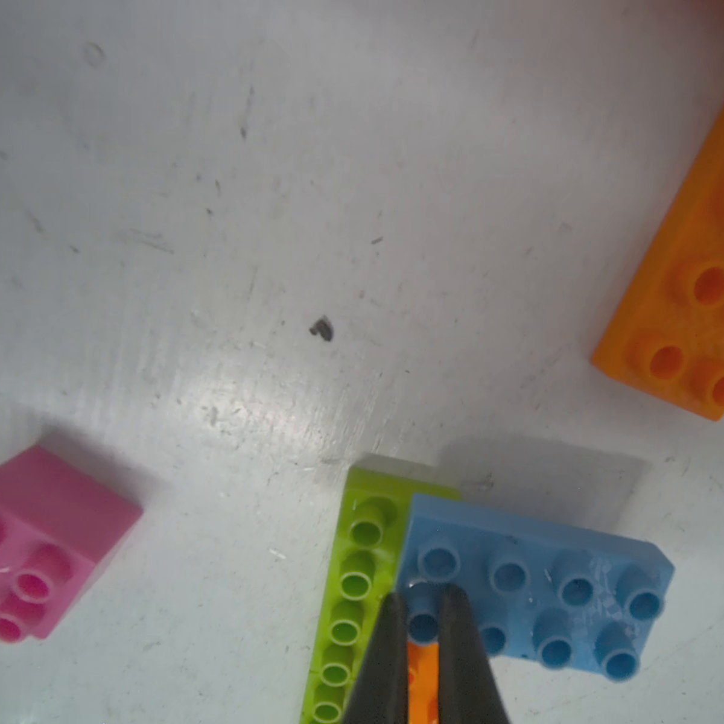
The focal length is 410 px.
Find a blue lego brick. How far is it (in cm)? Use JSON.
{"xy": [564, 589], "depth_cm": 9.1}
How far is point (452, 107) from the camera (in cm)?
8.2
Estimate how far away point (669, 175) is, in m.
0.09
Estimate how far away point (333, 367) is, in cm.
9.9
